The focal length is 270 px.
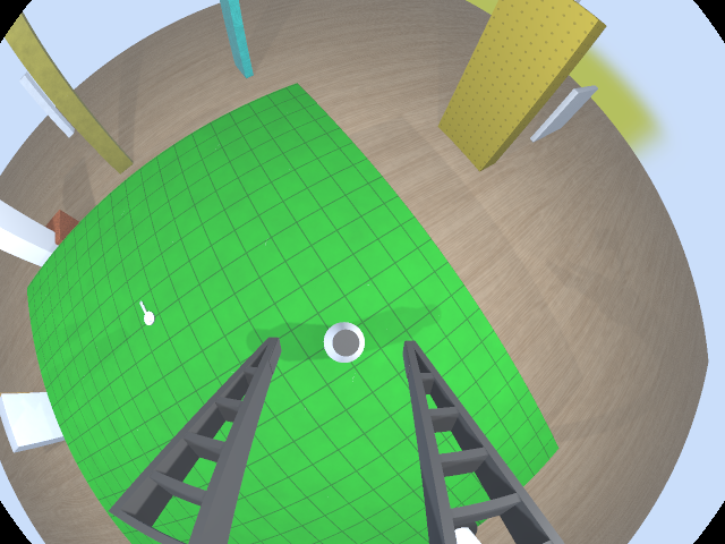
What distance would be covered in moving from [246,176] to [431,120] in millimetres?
1463

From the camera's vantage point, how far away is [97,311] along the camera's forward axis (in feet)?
1.233

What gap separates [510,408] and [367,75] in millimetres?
2074

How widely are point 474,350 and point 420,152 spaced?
1.294m

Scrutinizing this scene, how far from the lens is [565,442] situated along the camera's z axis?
1073mm

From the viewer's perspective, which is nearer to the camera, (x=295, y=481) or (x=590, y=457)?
(x=295, y=481)

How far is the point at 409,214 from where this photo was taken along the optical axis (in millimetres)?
502

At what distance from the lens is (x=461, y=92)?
1166 millimetres

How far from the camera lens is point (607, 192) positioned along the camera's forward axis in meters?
1.651

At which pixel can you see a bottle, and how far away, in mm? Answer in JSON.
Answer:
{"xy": [343, 342], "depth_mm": 284}

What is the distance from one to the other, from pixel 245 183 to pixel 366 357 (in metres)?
0.407

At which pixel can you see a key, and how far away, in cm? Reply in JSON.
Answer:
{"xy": [147, 315], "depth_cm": 39.2}

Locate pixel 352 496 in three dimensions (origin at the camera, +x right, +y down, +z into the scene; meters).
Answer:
(-0.017, 0.402, 0.358)

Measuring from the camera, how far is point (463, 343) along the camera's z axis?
450 millimetres

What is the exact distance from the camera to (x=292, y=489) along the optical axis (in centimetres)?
35.1

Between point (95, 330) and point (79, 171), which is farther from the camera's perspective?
point (79, 171)

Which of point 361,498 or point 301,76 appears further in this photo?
point 301,76

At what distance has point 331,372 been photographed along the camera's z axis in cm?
41.5

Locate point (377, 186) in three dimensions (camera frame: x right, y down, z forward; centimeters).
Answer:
(3.0, -17.0, 51.1)
